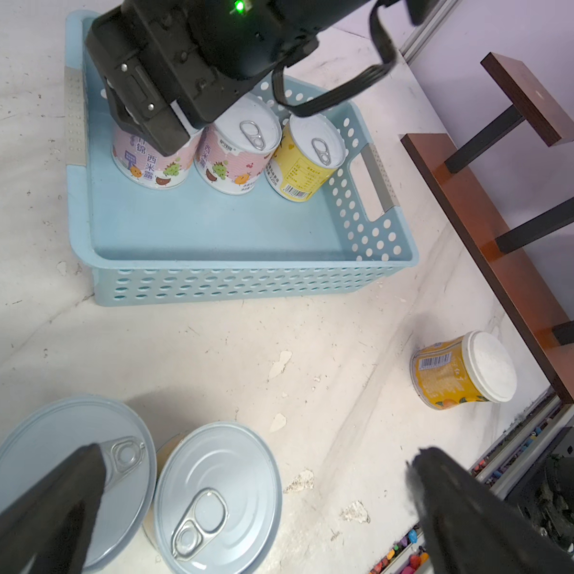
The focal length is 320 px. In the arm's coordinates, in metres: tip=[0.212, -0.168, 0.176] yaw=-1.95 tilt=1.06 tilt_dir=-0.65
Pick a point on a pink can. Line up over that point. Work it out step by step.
Pink can: at (239, 142)
Spot straight below the gripper: (180, 474)
Error right in the picture ≈ 0.019 m
Error up in the picture ≈ 0.251 m
Picture right, in the arm's axes = (cos(yaw), sin(yaw)) = (cos(-1.95), sin(-1.95)) = (-0.370, -0.929)
Picture up, in the arm's axes = (-sin(yaw), cos(yaw)) = (0.929, -0.370)
Move = error right · picture right + error up · picture up = 0.019 · (-0.370, -0.929) + 0.251 · (0.929, -0.370) = (0.226, -0.111) m
New position = tip + move = (0.212, -0.168) + (0.226, -0.111) = (0.438, -0.279) m
Distance to move = √(0.226² + (-0.111)²) = 0.252 m
Already lined up (within 0.02 m)? 0.252 ≥ 0.02, so no
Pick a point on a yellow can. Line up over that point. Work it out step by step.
Yellow can: at (310, 154)
Spot straight below the gripper: (180, 474)
Error right in the picture ≈ 0.098 m
Error up in the picture ≈ 0.276 m
Picture right, in the arm's axes = (cos(yaw), sin(yaw)) = (cos(-1.95), sin(-1.95)) = (-0.370, -0.929)
Picture up, in the arm's axes = (-sin(yaw), cos(yaw)) = (0.929, -0.370)
Move = error right · picture right + error up · picture up = 0.098 · (-0.370, -0.929) + 0.276 · (0.929, -0.370) = (0.220, -0.193) m
New position = tip + move = (0.212, -0.168) + (0.220, -0.193) = (0.432, -0.361) m
Distance to move = √(0.220² + (-0.193)²) = 0.293 m
Already lined up (within 0.02 m)? 0.293 ≥ 0.02, so no
